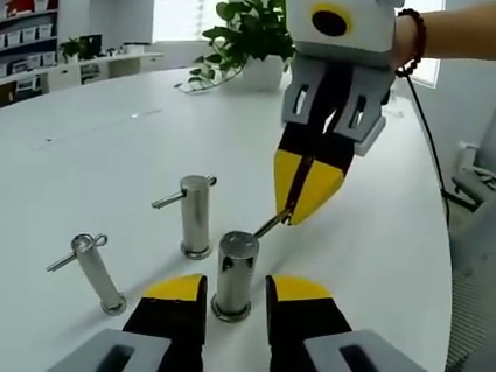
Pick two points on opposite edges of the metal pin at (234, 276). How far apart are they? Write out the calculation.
Actual size ≈ 1.6 cm
Opposite edges: (218, 274), (250, 278)
Size in pixels = sqrt((250 - 218)^2 + (278 - 274)^2) = 32 px
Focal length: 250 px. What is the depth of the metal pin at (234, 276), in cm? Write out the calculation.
Depth = focal length * actual size / size in pixels = 250 * 1.6 / 32 = 12.5 cm
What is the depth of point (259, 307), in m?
0.148
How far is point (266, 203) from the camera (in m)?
0.255
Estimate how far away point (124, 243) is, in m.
0.188
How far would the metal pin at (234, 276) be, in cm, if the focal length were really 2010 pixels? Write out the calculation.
Depth = focal length * actual size / size in pixels = 2010 * 1.6 / 32 = 100.5 cm
